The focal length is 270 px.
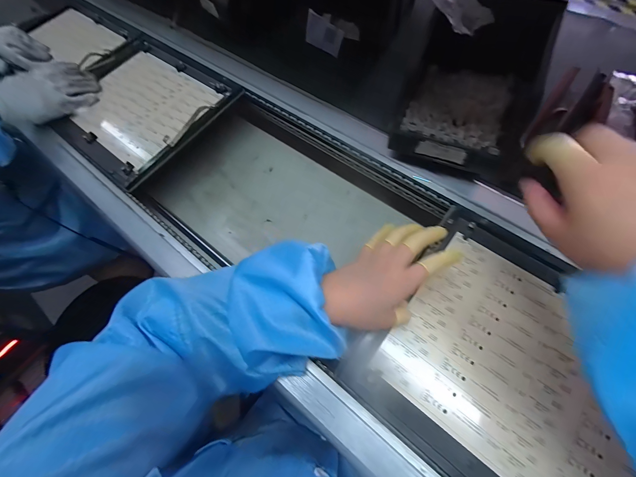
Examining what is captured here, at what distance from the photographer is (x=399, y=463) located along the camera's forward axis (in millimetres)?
273

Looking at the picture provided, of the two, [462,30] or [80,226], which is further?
[80,226]

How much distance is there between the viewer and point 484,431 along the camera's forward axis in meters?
0.28

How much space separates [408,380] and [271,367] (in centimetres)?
15.6

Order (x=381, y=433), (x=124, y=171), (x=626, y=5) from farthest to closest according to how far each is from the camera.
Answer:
1. (x=626, y=5)
2. (x=124, y=171)
3. (x=381, y=433)

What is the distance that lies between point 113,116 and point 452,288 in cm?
68.9

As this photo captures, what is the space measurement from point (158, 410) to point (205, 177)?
1.480 feet

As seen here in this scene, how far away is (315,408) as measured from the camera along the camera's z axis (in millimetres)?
292

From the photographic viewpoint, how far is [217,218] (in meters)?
0.54

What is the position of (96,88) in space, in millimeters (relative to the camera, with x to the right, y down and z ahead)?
(-480, -327, 585)

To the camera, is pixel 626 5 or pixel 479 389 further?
pixel 626 5

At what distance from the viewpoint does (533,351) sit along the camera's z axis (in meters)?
0.30

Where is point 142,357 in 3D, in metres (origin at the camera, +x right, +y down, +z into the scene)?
(-0.155, 0.105, 0.238)

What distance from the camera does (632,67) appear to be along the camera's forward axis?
16.96 inches

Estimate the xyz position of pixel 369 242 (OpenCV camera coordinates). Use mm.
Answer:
(63, 5, 327)

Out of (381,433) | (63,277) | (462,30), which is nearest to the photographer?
(381,433)

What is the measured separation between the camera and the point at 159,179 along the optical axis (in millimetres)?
489

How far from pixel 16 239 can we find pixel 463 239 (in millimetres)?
847

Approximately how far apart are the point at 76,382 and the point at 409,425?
30.8 centimetres

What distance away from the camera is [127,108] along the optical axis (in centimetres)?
56.5

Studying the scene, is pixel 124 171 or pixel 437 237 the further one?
pixel 124 171

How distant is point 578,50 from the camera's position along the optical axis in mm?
449

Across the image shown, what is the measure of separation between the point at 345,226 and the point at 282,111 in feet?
0.80
